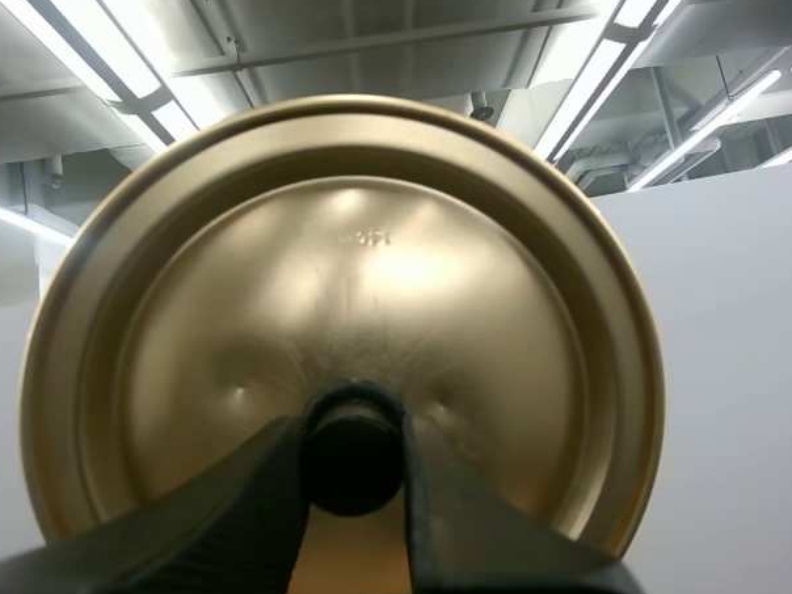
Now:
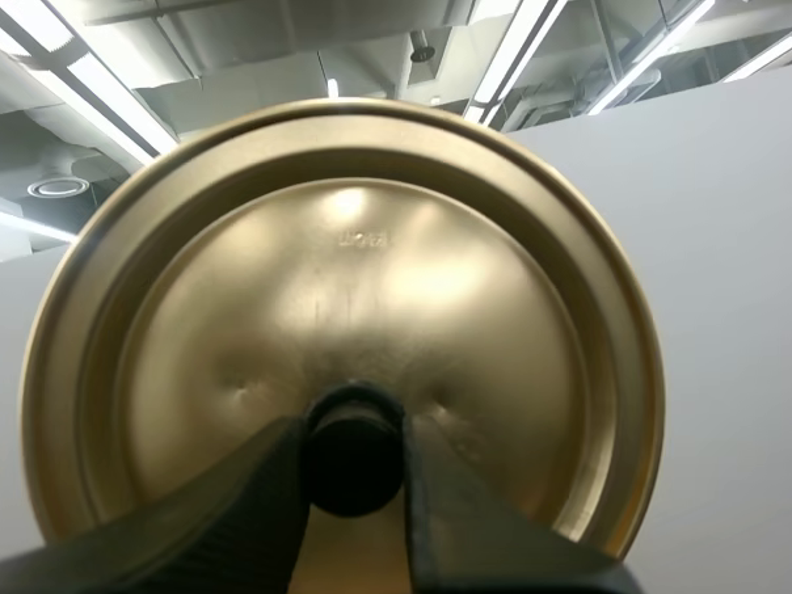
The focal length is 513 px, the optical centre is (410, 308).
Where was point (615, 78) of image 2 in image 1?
[673, 144]
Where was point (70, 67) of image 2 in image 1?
[154, 112]
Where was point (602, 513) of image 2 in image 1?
moved
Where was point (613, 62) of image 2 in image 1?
[670, 129]
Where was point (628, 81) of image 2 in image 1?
[686, 148]
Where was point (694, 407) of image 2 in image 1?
[775, 501]
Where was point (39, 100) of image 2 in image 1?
[123, 140]
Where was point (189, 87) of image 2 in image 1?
hidden
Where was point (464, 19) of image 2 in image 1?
[525, 82]
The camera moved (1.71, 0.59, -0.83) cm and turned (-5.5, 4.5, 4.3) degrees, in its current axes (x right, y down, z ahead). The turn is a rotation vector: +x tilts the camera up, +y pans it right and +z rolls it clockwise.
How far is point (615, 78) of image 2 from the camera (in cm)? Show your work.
Same point in image 1: (673, 144)
Lens distortion: small
With the camera's turn undone = (673, 144) rotated by (5.5, -4.5, -4.3) degrees = (618, 77)
Parallax in x = 618 - 615 = 3 px, too small to triangulate
Depth by eye ~ 294.9 cm
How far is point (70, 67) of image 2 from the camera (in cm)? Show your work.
Same point in image 1: (154, 112)
Lens distortion: small
With the camera's turn undone = (154, 112) rotated by (5.5, -4.5, -4.3) degrees = (72, 66)
Parallax in x = 72 - 70 = 2 px, too small to triangulate
Depth by eye ~ 179.7 cm
